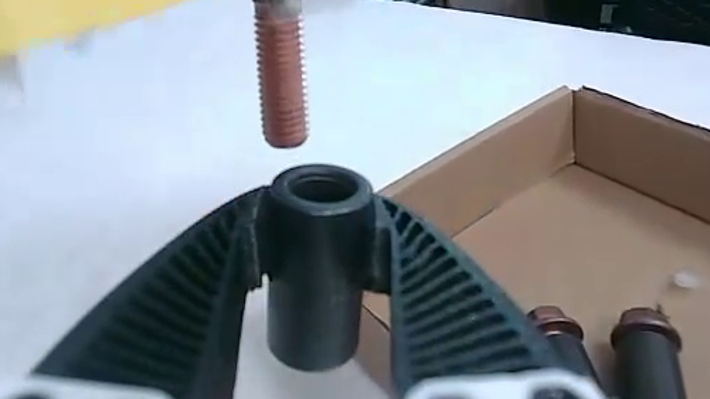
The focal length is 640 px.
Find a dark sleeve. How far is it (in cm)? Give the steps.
Location: (319, 263)
Edges: (315, 164), (335, 367)
Span in pixels = √((335 − 315)² + (367 − 164)²) = 204 px
Actual span ≈ 4.2 cm
Distance = focal length × actual span / span in pixels = 640 × 4.2 / 204 = 13.2 cm
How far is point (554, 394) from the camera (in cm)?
7.8
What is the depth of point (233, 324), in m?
0.102
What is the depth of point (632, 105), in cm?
30.7
